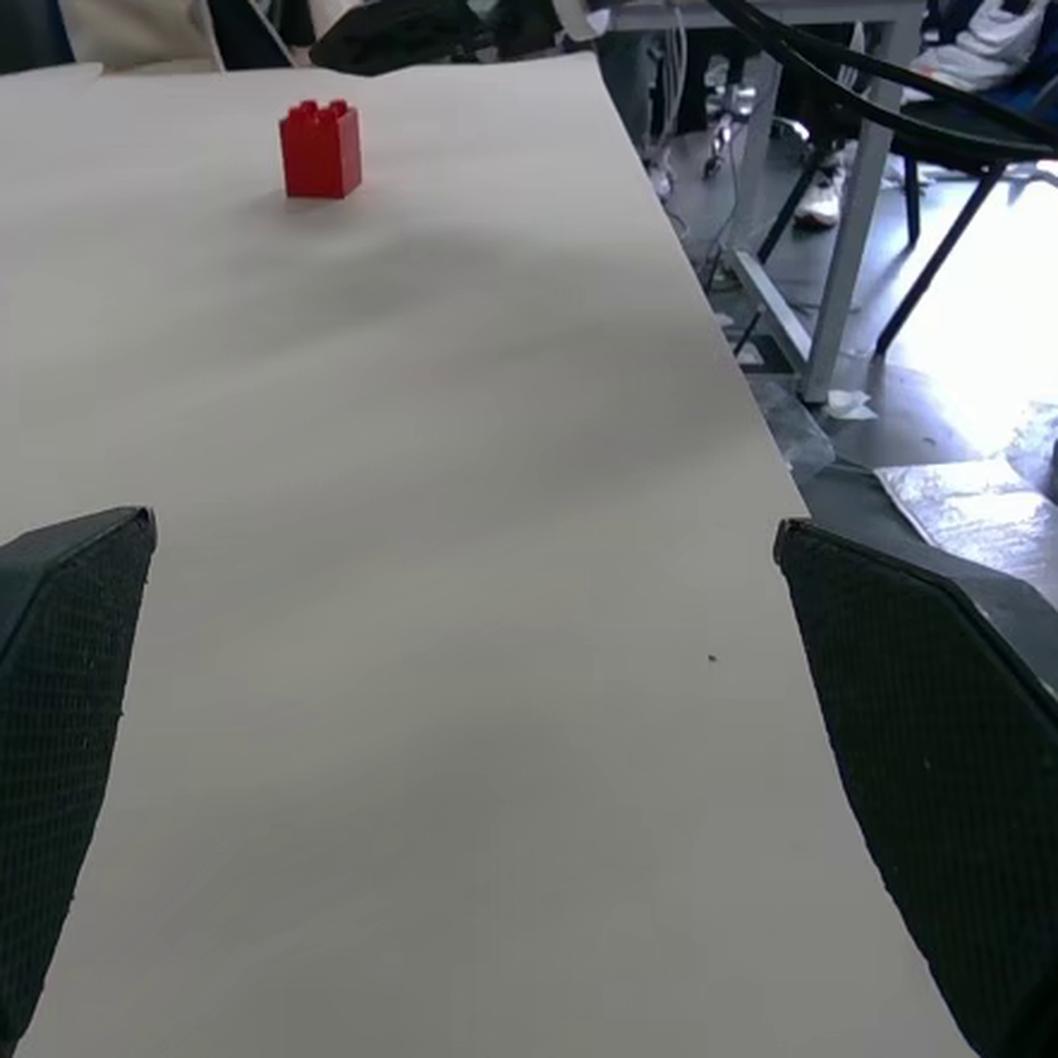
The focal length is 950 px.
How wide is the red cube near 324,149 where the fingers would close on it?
approx. 3.9 cm
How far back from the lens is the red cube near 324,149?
approx. 46.1 cm
